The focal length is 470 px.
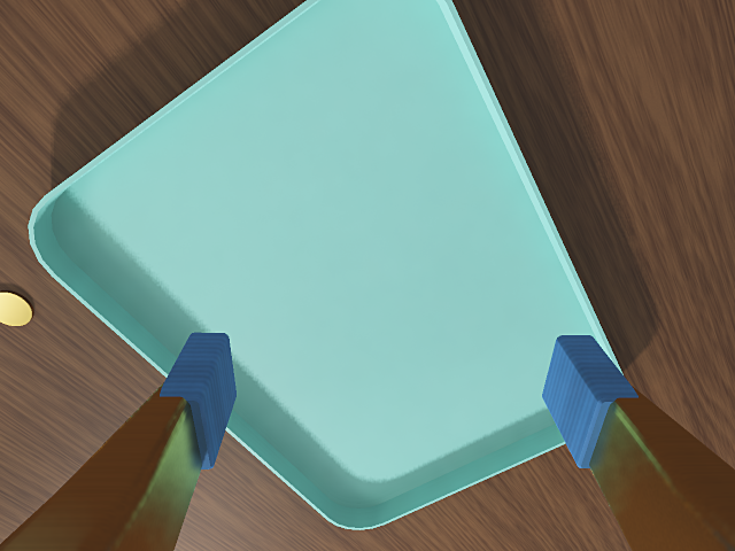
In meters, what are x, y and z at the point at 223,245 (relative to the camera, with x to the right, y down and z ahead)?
(-0.068, -0.014, 0.221)

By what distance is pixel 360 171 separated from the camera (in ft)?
0.68

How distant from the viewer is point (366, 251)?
22.7 cm

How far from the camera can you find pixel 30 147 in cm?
19.7

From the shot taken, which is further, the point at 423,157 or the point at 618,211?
the point at 618,211

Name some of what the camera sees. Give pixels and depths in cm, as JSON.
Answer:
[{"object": "coin", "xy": [15, 309], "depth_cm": 23.1}, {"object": "tray", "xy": [338, 256], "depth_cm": 22.7}]

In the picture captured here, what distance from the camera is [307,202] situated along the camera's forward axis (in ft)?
0.70

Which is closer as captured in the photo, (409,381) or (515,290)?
(515,290)

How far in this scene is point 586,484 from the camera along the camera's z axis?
0.33m

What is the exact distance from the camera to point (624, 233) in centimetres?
23.5

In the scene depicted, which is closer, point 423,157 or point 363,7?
point 363,7

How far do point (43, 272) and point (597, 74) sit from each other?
267 millimetres

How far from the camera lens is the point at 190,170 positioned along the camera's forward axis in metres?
0.20

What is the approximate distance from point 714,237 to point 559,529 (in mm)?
240

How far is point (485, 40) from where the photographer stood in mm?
189

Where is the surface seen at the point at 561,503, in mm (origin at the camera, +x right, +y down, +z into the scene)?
(139, 163, 336)

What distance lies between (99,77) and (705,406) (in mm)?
377

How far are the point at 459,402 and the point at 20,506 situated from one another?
28.9 cm
